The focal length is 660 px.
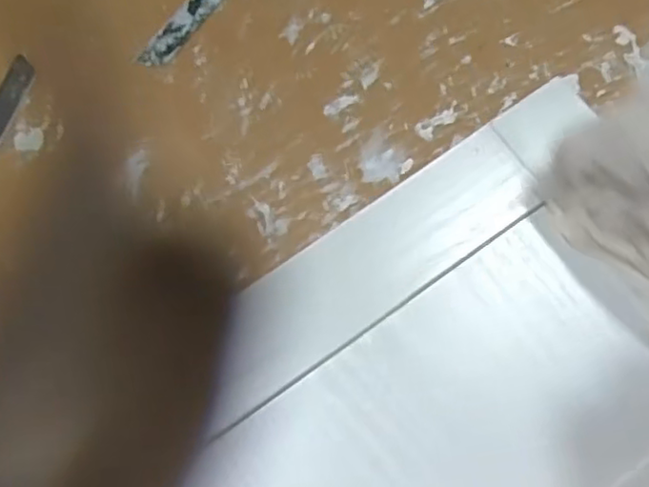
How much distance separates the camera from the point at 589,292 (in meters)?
0.258

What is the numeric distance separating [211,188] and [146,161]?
40 millimetres

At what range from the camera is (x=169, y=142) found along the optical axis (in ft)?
1.217

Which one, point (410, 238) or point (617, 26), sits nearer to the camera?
point (410, 238)

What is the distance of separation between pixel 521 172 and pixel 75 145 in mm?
246

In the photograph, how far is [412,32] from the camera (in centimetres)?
38.1

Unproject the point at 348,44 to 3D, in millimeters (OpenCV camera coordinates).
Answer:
(14, -114, 382)

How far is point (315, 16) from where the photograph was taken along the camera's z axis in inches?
15.32

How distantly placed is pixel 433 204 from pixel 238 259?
11.7cm

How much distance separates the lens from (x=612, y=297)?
255 mm

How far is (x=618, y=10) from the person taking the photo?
1.221ft

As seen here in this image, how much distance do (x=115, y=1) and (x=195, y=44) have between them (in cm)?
5.7

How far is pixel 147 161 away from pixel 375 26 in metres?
0.150

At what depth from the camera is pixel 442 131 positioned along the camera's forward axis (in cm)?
36.0

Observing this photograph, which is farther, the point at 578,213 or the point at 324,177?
the point at 324,177

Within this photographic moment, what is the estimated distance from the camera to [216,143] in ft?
1.212

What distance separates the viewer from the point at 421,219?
272 mm

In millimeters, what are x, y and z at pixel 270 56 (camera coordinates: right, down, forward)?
(-31, -107, 383)

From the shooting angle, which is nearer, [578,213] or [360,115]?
[578,213]

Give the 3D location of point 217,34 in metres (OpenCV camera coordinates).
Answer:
(-0.061, -0.121, 0.391)

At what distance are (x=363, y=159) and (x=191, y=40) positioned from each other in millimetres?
126
